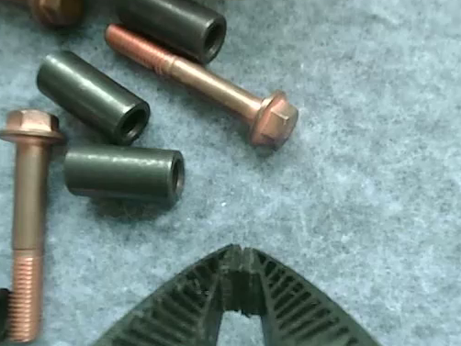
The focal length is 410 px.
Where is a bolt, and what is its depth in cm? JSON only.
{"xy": [32, 128], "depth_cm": 13.4}
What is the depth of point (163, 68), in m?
0.143
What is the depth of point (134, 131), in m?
0.142
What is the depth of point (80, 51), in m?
0.153
